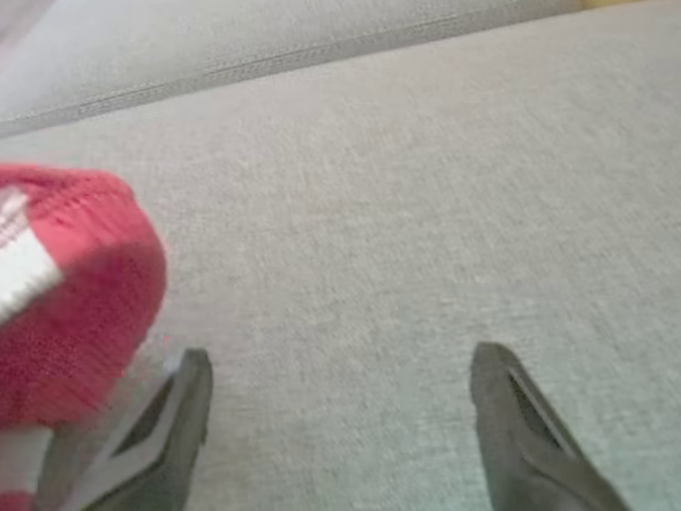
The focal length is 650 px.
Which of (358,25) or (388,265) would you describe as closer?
(388,265)

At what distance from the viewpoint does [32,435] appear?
0.154m

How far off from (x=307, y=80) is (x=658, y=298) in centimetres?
23.1

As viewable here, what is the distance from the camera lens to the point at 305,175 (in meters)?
0.250

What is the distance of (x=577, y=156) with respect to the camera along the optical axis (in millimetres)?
232

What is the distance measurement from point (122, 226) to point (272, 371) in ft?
0.201

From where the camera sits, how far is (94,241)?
0.122m

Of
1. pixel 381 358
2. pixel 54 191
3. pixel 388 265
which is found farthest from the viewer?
pixel 388 265

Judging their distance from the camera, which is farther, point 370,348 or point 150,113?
point 150,113

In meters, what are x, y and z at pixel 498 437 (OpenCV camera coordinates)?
(0.022, 0.025, 0.087)

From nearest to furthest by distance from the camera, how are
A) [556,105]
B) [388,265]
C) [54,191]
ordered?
1. [54,191]
2. [388,265]
3. [556,105]

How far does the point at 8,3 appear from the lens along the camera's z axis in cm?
278.9

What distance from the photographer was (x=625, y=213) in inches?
7.91

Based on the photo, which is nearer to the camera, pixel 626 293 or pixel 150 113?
pixel 626 293

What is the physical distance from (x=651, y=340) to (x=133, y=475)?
0.433ft

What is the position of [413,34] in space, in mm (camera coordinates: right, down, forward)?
(58, -175, 533)

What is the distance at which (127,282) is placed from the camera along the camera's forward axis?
0.134m

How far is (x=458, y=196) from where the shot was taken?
0.726 ft

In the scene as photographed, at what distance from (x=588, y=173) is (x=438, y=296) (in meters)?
0.079

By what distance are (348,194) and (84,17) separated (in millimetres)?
521

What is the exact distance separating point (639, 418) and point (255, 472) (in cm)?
8.8

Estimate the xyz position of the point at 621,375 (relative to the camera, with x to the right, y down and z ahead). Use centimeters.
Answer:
(6.7, 2.9, 15.3)

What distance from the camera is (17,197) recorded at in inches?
4.87
